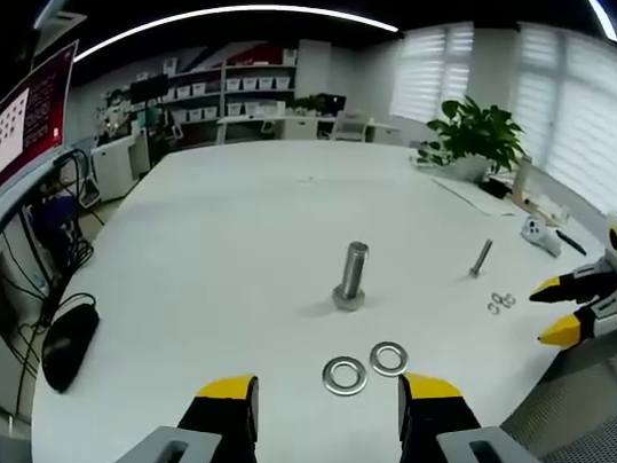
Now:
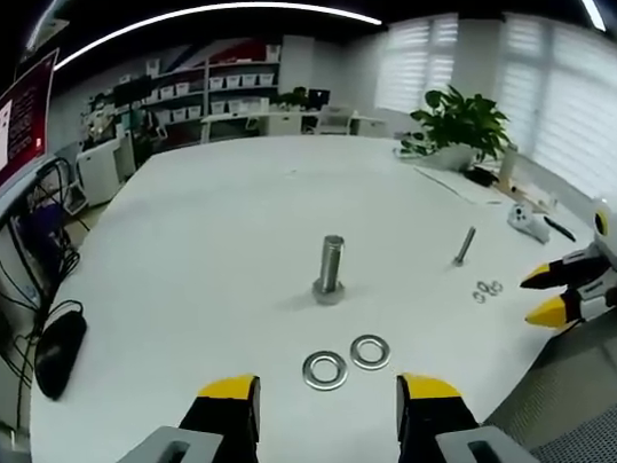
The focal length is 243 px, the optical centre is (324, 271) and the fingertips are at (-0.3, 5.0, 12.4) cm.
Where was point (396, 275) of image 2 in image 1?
[414, 284]
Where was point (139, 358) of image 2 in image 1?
[150, 355]
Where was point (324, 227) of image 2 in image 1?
[342, 233]
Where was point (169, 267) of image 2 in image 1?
[186, 267]
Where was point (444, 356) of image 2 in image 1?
[458, 366]
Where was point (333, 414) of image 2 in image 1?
[351, 419]
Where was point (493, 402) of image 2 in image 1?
[503, 414]
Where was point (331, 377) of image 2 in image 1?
[351, 383]
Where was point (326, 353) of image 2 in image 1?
[346, 358]
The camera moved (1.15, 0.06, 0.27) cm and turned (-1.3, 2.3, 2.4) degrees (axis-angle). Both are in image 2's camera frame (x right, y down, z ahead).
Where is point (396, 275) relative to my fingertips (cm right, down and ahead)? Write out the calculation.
Match in image 1: (414, 284)
Lens distortion: small
Without the rotation = (414, 284) rotated by (1.3, -2.3, -2.4) degrees = (403, 275)
Shift in x = 403 - 396 = 7 px, too small to triangulate
Depth by eye ≈ 28.9 cm
Right of the camera ≈ 8.8 cm
Down from the camera ≈ 0.6 cm
From the fingertips = (right, down, depth) - fingertips = (8.8, 0.6, 28.9) - (-0.3, 5.0, 12.4) = (9.1, -4.4, 16.5) cm
Between the fingers? no
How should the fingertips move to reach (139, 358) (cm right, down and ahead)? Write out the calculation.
Match in image 1: (150, 355)
Lens distortion: too large to triangulate
Depth by eye ≈ 16.8 cm
Right of the camera ≈ -17.5 cm
Down from the camera ≈ 8.2 cm
From the fingertips = (right, down, depth) - fingertips = (-17.5, 8.2, 16.8) - (-0.3, 5.0, 12.4) = (-17.2, 3.2, 4.4) cm
Between the fingers? no
